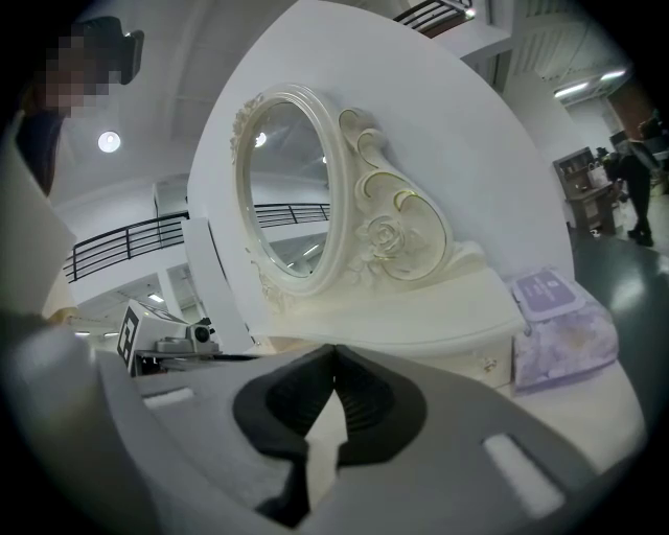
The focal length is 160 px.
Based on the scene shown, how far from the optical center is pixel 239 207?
56.1 cm

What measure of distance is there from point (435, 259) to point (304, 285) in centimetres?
30.8

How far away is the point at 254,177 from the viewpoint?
536 millimetres

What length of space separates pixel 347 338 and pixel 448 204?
235 millimetres

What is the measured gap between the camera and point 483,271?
16.6 centimetres

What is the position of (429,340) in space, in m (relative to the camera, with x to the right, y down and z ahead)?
(0.078, 0.061, 0.114)

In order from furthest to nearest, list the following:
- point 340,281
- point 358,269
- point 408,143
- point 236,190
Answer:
point 236,190 > point 340,281 > point 358,269 > point 408,143

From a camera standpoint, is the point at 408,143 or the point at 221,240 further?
the point at 221,240

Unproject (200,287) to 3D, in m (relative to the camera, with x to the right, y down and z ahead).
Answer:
(-1.117, 0.168, 1.056)

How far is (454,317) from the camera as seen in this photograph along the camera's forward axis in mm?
129

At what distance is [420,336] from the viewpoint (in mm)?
124

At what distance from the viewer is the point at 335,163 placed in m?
0.249

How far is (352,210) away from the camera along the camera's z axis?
265 mm

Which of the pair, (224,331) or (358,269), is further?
(224,331)

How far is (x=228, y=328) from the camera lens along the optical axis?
1.119 meters

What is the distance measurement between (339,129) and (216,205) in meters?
1.179

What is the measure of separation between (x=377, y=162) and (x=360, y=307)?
0.270 m

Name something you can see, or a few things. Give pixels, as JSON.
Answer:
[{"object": "small knob", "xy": [486, 366]}, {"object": "mirror shelf", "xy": [419, 302]}]
